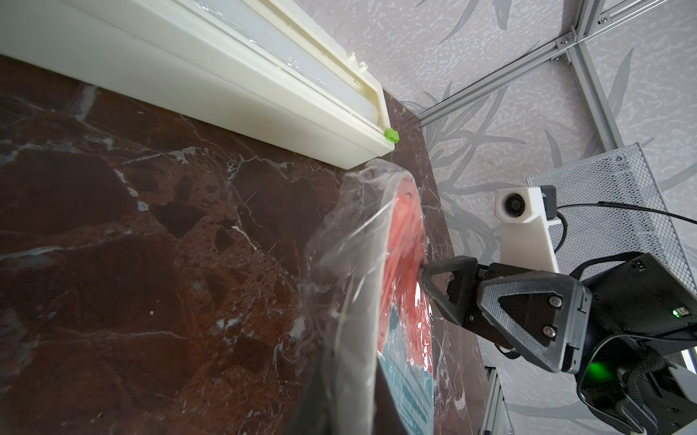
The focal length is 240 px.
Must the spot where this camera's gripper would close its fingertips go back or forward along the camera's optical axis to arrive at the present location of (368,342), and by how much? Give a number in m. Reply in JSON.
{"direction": "back", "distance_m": 0.029}

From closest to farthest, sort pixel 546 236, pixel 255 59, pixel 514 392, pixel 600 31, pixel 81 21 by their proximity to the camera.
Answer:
1. pixel 81 21
2. pixel 255 59
3. pixel 546 236
4. pixel 600 31
5. pixel 514 392

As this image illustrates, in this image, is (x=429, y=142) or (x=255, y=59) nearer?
(x=255, y=59)

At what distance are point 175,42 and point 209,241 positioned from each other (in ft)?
0.383

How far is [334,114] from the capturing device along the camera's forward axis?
0.711 feet

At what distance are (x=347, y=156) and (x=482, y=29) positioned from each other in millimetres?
462

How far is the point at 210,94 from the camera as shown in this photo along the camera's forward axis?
0.554 feet

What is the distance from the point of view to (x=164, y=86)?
0.157 m

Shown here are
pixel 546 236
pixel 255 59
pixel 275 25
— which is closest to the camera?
pixel 255 59

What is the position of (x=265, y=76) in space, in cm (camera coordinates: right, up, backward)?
(-5.4, 8.7, -16.1)

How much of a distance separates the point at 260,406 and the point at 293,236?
13.1cm

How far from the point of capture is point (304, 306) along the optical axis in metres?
0.235

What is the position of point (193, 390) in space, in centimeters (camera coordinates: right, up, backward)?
(-9.6, -10.1, -15.2)

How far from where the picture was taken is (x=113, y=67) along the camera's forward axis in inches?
5.45

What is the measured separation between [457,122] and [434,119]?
0.068 m

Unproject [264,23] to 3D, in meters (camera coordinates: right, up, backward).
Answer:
(-0.062, 0.135, -0.183)

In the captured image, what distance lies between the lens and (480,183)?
717 millimetres

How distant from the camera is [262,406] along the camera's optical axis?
0.181m

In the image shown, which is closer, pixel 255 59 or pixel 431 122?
pixel 255 59

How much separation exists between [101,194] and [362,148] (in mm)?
224

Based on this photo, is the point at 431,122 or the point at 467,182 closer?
the point at 467,182

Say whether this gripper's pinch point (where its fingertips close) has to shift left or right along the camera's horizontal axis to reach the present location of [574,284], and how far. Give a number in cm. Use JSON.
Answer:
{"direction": "right", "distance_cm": 16.6}

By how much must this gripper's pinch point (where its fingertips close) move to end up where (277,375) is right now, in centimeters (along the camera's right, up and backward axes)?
(-5.6, -6.9, -10.0)

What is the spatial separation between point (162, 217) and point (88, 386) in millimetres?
89

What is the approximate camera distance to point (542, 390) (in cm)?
64.2

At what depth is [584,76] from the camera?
22.12 inches

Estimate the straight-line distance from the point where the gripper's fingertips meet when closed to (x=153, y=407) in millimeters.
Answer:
126
